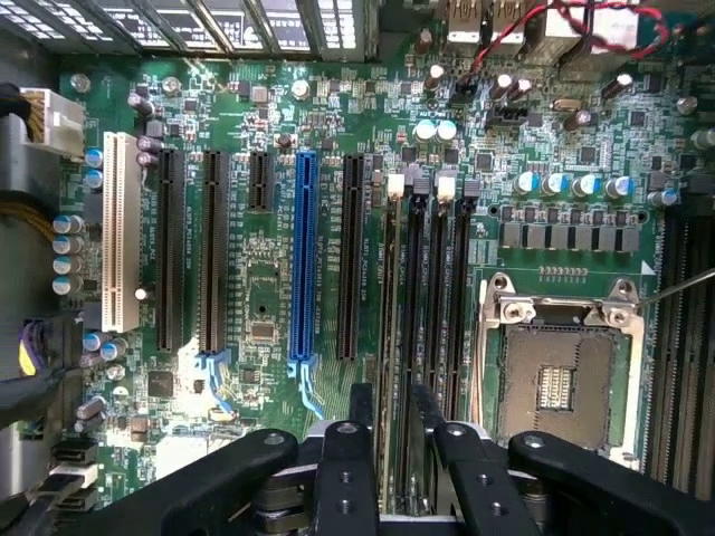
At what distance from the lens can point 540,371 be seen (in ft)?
0.650

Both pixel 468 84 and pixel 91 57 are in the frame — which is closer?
pixel 468 84

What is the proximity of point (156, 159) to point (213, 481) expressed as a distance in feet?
0.496

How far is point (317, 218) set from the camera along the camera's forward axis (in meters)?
0.197

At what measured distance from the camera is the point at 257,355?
0.661 feet

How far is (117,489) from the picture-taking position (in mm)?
206

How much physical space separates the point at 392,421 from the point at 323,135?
132 mm

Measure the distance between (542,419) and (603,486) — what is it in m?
0.123

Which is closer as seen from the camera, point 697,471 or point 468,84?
point 468,84

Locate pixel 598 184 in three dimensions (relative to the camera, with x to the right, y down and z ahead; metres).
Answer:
(0.104, -0.038, 0.187)

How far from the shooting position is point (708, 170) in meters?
0.193

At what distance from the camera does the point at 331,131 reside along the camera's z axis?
195mm

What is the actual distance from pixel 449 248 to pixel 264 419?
11.5cm

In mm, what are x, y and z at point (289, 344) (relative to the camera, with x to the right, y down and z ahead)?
(-30, 32, 198)

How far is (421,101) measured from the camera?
19.4 cm

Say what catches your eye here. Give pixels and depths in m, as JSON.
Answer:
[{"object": "ram", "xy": [391, 324], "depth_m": 0.197}, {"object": "metal CPU socket", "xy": [559, 373], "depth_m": 0.198}, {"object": "blue socket", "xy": [301, 258], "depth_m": 0.193}]

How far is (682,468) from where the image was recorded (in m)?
0.200
